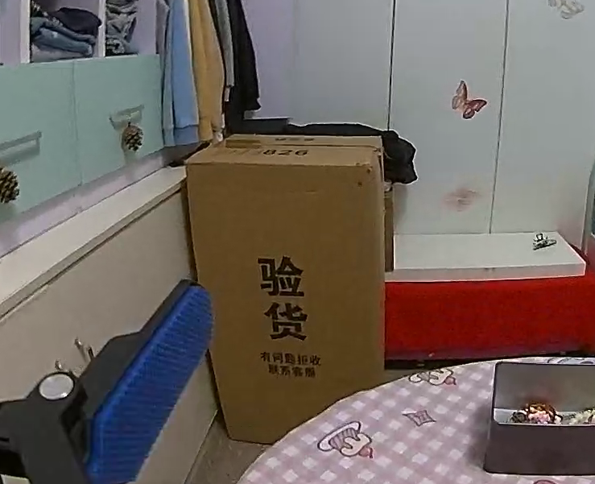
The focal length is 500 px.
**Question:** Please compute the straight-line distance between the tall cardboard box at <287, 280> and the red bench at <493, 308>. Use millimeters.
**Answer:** about 705 millimeters

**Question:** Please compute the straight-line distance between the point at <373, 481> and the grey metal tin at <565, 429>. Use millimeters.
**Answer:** about 172 millimeters

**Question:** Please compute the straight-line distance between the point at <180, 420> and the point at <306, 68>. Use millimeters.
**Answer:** about 1193 millimeters

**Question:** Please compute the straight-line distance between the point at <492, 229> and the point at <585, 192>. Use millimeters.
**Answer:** about 387 millimeters

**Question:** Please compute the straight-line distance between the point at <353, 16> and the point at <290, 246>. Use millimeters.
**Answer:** about 898 millimeters

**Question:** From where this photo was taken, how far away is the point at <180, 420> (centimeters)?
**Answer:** about 116.2 centimeters

